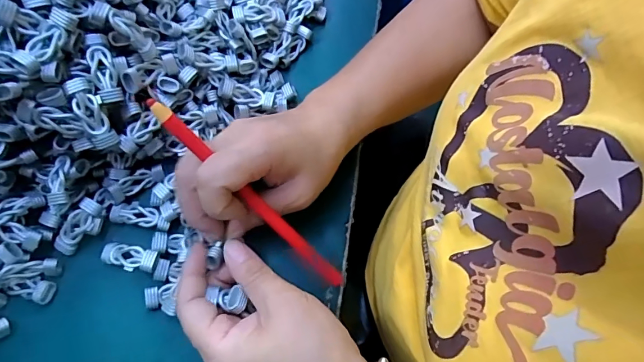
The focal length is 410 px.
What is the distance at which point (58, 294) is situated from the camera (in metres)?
0.283

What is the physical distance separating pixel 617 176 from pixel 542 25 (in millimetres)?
81

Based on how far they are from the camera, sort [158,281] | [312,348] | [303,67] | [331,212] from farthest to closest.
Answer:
[303,67]
[331,212]
[158,281]
[312,348]

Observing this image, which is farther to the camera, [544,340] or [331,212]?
[331,212]

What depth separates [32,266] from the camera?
0.280 m

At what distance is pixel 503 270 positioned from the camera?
0.185m

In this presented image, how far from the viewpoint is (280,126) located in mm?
249

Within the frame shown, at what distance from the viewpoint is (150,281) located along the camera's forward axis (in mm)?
284

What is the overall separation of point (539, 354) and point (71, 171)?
0.295m

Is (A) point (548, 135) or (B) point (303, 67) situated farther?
(B) point (303, 67)

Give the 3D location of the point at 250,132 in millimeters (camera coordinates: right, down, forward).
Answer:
(-42, -28, 238)

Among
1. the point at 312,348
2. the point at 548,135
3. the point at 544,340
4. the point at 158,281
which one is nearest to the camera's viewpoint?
the point at 544,340

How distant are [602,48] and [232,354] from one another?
0.713ft

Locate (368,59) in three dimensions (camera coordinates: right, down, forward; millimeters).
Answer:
(35, -91, 307)

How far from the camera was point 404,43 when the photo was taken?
0.306m

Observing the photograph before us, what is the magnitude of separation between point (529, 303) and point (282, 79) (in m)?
0.259

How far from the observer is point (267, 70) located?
0.351 meters

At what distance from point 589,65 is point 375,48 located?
6.72 inches

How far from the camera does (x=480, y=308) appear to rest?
0.594 ft

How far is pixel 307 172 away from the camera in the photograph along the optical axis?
25.6cm

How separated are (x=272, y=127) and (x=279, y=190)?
4.1cm

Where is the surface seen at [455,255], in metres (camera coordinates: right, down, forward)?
(0.069, 0.038, 0.209)

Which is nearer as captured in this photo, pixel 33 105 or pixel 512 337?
pixel 512 337
